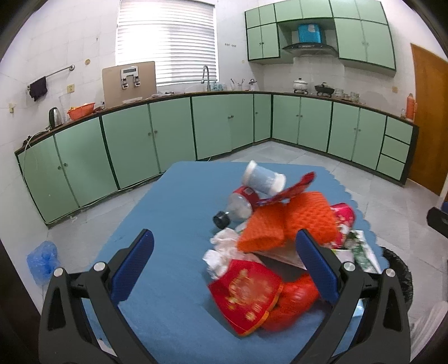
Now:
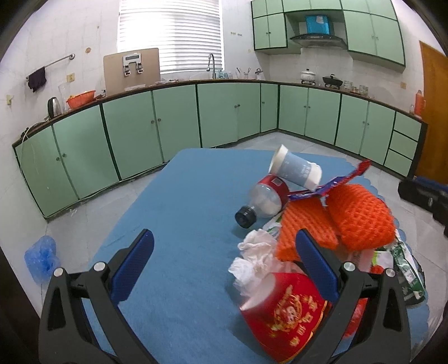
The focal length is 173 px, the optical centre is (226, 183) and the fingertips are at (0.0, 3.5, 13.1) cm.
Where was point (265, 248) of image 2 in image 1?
[232, 243]
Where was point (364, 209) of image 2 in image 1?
[308, 212]
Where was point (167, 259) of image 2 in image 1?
[158, 253]
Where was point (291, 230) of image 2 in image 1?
[251, 228]
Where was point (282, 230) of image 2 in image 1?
[245, 229]
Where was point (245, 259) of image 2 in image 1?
[216, 251]
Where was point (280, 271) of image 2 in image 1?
[241, 260]
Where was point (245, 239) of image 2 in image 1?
[217, 235]
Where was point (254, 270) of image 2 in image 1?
[221, 258]
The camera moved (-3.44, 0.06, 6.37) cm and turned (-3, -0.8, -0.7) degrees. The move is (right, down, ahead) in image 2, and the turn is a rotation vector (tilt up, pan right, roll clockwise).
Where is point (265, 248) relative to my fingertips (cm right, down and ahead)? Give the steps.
Match in image 1: (232, 243)
Lens distortion: too large to triangulate
Depth ≈ 18.2 cm
Right of the camera ≈ 4.5 cm
Down from the camera ≈ 7.4 cm
Offset = (right, down, depth) − fingertips = (4.5, 7.4, 18.2) − (0.0, 3.5, 13.1) = (4.5, 3.9, 5.1) cm
Would closing now pinch that exact spot? no
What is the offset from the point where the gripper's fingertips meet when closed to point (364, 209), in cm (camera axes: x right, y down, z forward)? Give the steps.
Match in image 1: (308, 212)
Lens distortion: too large to triangulate
Depth ≈ 13.9 cm
Right of the camera ≈ 14.8 cm
Down from the camera ≈ 2.8 cm
Offset = (right, down, depth) − fingertips = (14.8, 2.8, 13.9) − (0.0, 3.5, 13.1) = (14.8, -0.7, 0.8) cm
Would closing now pinch that exact spot? no
